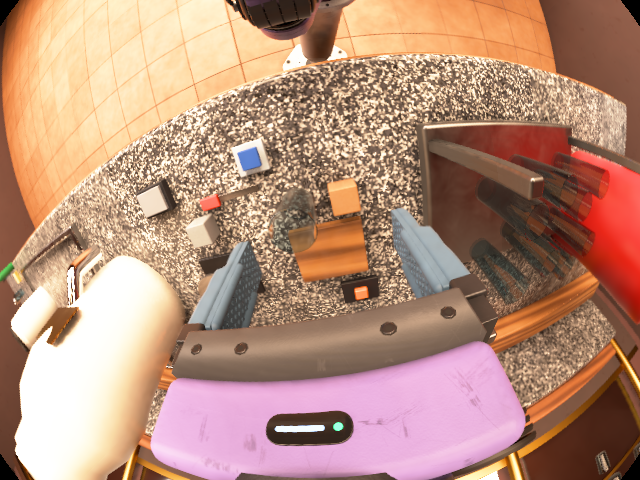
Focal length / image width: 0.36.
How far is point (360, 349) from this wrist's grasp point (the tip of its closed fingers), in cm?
10.3

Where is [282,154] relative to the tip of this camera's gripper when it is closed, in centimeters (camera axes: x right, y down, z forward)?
(-7.0, -15.9, 24.9)

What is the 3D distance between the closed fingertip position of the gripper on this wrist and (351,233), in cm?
31.5

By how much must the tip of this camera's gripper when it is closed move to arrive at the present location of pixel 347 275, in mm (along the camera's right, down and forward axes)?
(64, 82, 390)

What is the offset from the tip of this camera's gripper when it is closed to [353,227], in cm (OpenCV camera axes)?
(6.5, -2.7, 30.2)

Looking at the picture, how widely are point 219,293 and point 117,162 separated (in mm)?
555

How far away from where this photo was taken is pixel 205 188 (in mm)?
430

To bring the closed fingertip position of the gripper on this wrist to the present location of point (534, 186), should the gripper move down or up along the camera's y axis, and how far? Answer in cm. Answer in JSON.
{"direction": "up", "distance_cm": 5.2}

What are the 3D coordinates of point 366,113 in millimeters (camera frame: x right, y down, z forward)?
(83, -225, 365)

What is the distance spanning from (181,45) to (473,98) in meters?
1.60

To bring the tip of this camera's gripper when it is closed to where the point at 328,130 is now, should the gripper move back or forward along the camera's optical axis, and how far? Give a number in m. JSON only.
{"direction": "forward", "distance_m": 0.228}

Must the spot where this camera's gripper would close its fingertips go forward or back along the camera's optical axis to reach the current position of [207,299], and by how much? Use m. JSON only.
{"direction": "back", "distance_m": 0.051}

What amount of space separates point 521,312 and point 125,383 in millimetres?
1259

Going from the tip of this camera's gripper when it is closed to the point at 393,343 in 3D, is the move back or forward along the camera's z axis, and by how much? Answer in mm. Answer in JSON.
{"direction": "back", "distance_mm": 101}

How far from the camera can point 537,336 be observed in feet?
2.11

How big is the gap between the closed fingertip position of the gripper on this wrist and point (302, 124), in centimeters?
30.6

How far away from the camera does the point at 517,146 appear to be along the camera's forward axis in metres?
0.34

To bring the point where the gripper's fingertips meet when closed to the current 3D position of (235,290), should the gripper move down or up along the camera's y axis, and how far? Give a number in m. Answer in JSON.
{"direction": "down", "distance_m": 0.024}

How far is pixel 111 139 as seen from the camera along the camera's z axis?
114.1 cm

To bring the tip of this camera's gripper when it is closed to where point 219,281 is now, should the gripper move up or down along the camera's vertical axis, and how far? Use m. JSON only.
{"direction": "down", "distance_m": 0.020}
